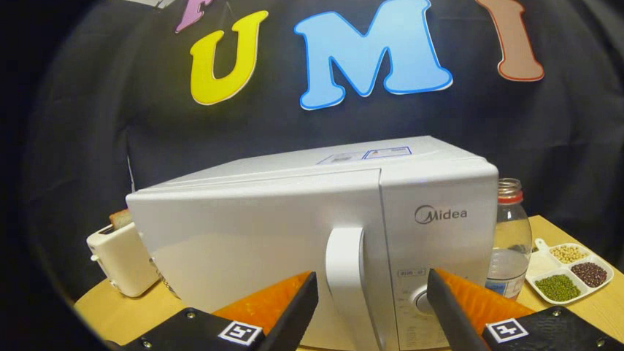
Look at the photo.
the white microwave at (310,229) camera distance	0.141m.
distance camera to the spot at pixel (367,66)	0.469m.
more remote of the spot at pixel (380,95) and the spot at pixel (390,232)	The spot at pixel (380,95).
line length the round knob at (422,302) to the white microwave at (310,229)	0.098m.
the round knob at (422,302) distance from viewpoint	0.130m.
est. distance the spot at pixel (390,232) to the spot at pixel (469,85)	0.460m.
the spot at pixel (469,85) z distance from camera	0.388m.
